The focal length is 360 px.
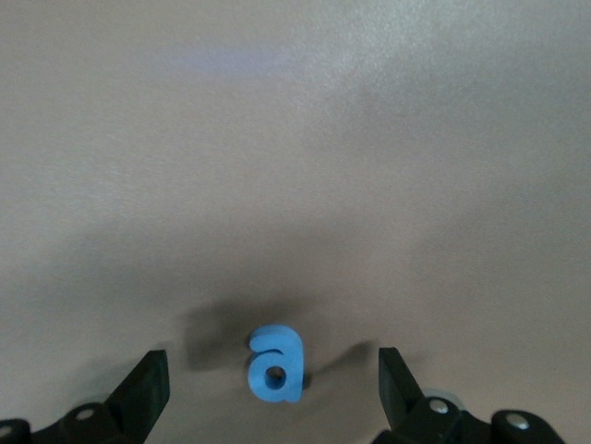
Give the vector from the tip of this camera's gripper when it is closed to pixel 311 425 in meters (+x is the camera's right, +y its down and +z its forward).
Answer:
(0.018, 0.036, 0.005)

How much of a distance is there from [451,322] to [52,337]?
0.179m

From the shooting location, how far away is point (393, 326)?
0.159 m

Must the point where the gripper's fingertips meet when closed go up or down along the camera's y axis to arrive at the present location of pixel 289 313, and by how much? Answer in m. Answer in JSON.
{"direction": "up", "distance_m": 0.020}

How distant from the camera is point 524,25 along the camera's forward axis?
0.135 meters

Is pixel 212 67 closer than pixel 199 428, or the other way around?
pixel 212 67

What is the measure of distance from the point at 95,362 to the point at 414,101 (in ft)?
0.588

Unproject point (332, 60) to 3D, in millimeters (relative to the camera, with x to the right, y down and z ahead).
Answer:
(14, -63, 138)

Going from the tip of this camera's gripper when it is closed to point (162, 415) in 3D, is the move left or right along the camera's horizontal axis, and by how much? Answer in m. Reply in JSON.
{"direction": "left", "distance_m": 0.053}

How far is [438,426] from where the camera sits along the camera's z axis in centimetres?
9.5

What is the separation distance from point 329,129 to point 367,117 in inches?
0.61

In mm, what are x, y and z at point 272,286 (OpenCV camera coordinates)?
(-11, 27, 155)

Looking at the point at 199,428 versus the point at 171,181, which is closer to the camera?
the point at 171,181

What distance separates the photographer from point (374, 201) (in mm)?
148

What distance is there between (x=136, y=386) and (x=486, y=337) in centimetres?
14.6

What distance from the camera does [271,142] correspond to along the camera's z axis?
14.4 cm

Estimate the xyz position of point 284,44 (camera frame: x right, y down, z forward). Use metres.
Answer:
(-0.005, -0.068, 0.136)

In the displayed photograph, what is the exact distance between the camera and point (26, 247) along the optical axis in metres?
0.152

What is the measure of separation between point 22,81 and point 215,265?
104 mm

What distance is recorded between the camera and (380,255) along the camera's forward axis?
153mm

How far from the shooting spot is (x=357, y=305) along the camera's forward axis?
0.515 feet

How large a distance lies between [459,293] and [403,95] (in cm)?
8.8

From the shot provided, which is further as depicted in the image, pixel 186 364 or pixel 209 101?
pixel 186 364

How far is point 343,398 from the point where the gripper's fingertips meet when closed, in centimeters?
3.9

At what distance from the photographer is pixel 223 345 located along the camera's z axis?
0.525 feet
